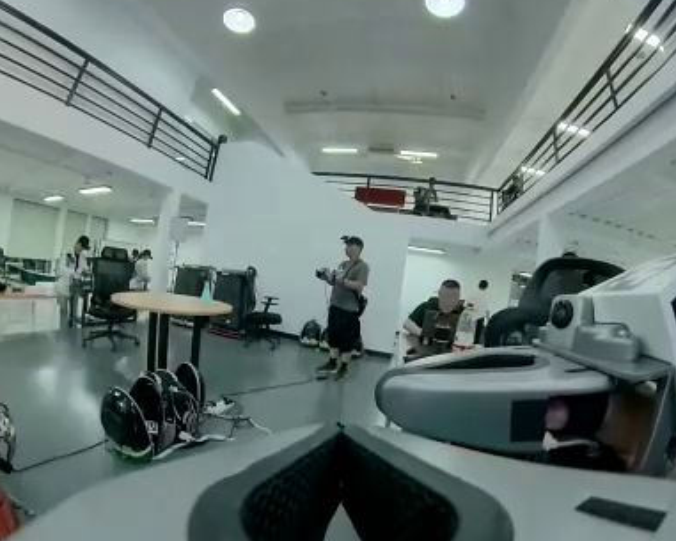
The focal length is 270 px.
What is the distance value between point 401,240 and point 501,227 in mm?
2170

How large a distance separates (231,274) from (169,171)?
2274 millimetres

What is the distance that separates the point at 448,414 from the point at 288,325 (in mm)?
4687

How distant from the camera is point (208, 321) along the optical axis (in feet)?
14.071

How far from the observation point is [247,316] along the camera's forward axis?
4.049 m

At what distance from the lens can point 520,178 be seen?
4.584m

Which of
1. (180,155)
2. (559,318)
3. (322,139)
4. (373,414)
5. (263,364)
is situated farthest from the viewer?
(322,139)

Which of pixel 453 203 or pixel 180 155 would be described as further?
pixel 453 203

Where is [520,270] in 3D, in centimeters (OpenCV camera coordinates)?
(426.4, -6.4, 558.0)

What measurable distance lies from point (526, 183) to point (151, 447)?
20.681 feet

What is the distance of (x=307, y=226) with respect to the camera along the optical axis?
4651mm

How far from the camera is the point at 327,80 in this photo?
223.17 inches

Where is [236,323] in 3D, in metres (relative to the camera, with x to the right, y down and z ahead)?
(-1.620, 0.837, 4.073)

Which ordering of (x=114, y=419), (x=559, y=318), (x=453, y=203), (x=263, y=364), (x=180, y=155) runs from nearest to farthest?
(x=559, y=318) → (x=114, y=419) → (x=263, y=364) → (x=180, y=155) → (x=453, y=203)

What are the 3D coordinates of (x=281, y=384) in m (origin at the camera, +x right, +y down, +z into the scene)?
(-0.589, 1.166, 2.577)

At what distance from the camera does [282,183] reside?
4.778 meters

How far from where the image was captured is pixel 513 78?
163.39 inches

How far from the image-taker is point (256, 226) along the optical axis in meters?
4.752

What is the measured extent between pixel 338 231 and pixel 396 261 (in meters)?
1.126

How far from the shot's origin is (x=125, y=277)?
294.4 centimetres

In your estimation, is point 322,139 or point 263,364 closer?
point 263,364

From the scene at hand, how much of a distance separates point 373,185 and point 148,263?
5.113 m

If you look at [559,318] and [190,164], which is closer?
[559,318]
